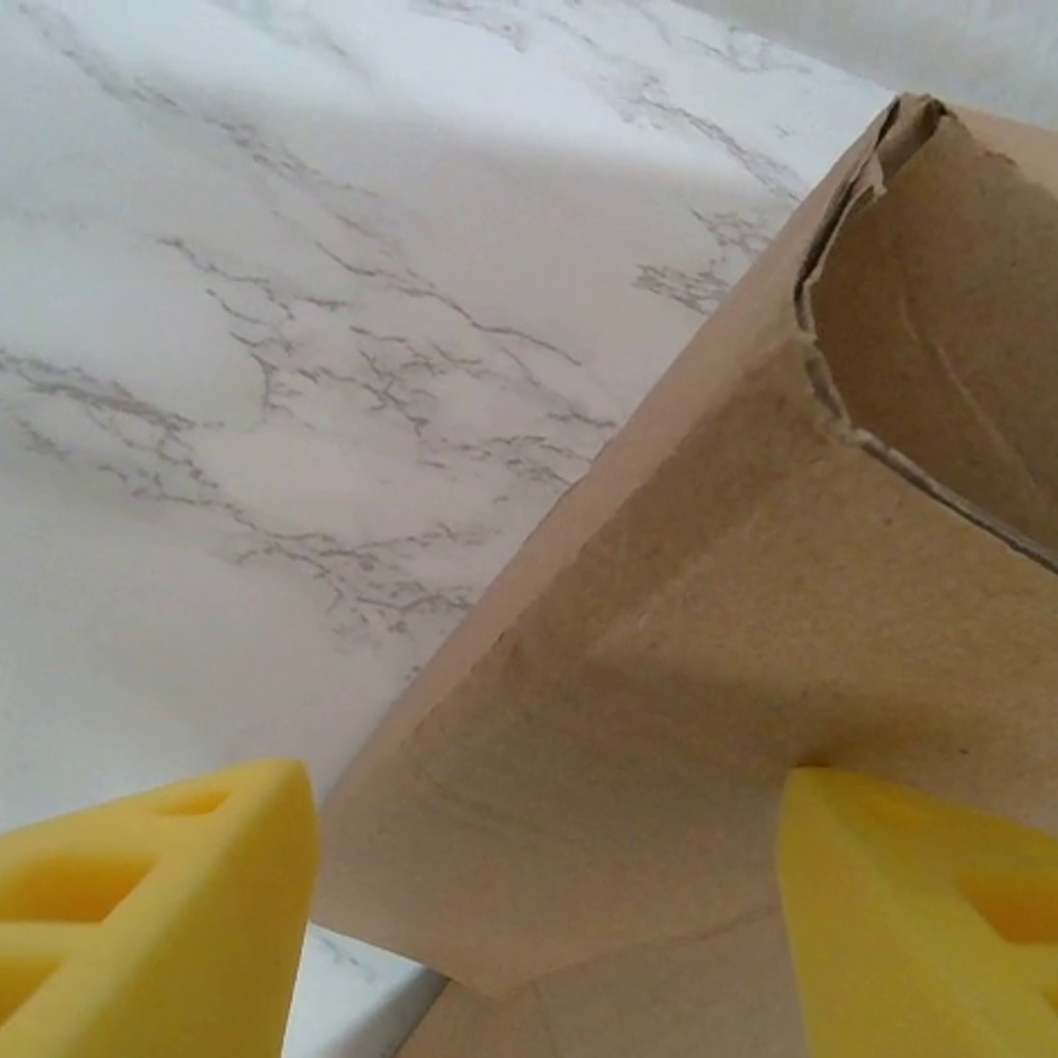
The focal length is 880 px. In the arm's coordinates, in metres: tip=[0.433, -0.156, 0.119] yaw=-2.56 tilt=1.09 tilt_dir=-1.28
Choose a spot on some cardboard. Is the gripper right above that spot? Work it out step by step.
Cardboard: at (883, 530)
Where the gripper would land: (405, 863)
Offset right in the image ≈ 0.004 m
Offset up in the image ≈ 0.014 m
Image right, in the arm's axes = (cos(yaw), sin(yaw)) = (cos(-2.56), sin(-2.56)) = (-0.836, -0.549)
Image up, in the arm's axes = (-sin(yaw), cos(yaw)) = (0.549, -0.836)
Move = offset right × image right + offset up × image up = 0.004 × (-0.836, -0.549) + 0.014 × (0.549, -0.836) = (0.004, -0.014) m
New position = tip + move = (0.433, -0.156) + (0.004, -0.014) = (0.437, -0.170) m
Distance to move = √(0.004² + (-0.014)²) = 0.015 m
Lined up (within 0.02 m)? 0.015 < 0.02, so yes
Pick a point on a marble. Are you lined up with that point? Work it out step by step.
Marble: at (241, 309)
Where the gripper would land: (405, 863)
Offset right in the image ≈ -0.037 m
Offset up in the image ≈ 0.139 m
Image right, in the arm's axes = (cos(yaw), sin(yaw)) = (cos(-2.56), sin(-2.56)) = (-0.836, -0.549)
Image up, in the arm's axes = (-sin(yaw), cos(yaw)) = (0.549, -0.836)
Move = offset right × image right + offset up × image up = -0.037 × (-0.836, -0.549) + 0.139 × (0.549, -0.836) = (0.107, -0.096) m
New position = tip + move = (0.433, -0.156) + (0.107, -0.096) = (0.540, -0.252) m
Distance to move = √(0.107² + (-0.096)²) = 0.144 m
Lined up (within 0.02 m)? 0.144 ≥ 0.02, so no
